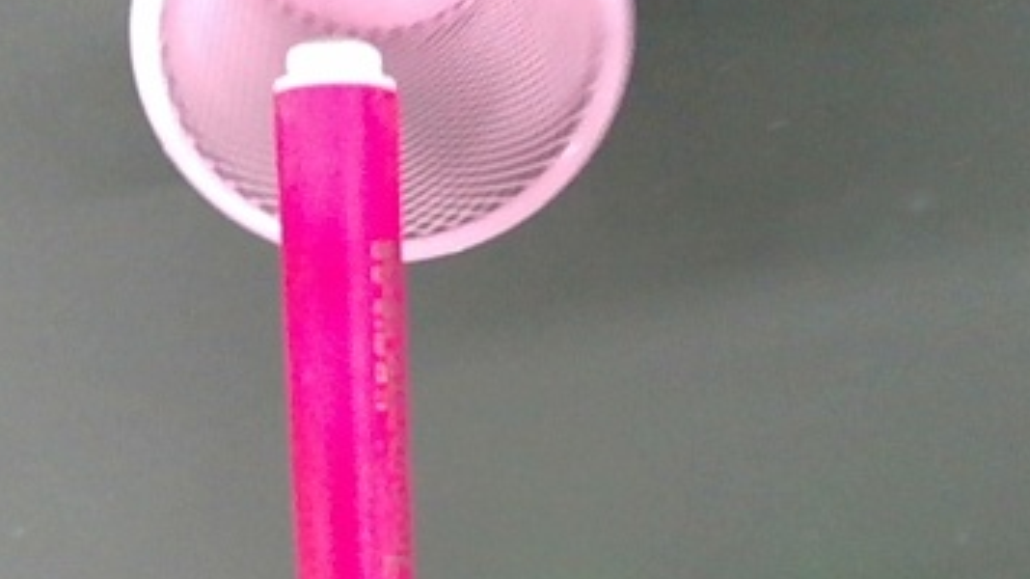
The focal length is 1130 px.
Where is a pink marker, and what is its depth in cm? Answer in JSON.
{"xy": [334, 99], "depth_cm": 12.5}
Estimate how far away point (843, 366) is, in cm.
40.1
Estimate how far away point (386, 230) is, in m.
0.130
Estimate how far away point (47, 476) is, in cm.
41.4
